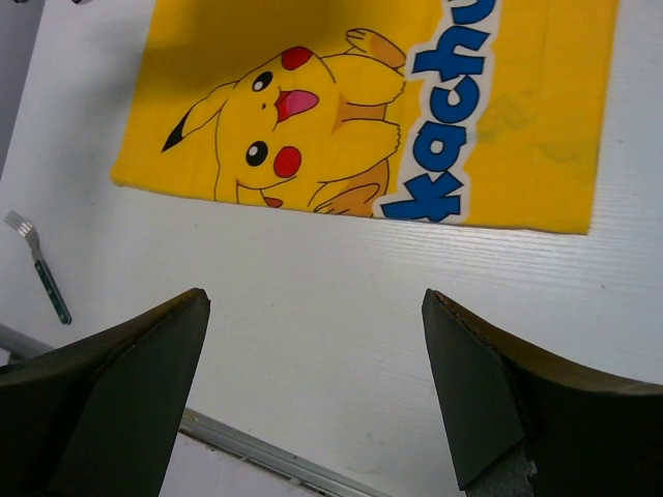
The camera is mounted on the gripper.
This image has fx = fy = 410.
> Find the depth of point (219, 283). I need it in metres. Answer in a sentence.
The camera is 0.456 meters from point (219, 283).
> Please compare point (9, 197) and point (526, 54) and say which is nearer to the camera. Tell me briefly.
Should be point (526, 54).
> I'd like the distance from the camera to point (27, 90). I need it in metres. Tell me briefly.
Roughly 0.682 meters.
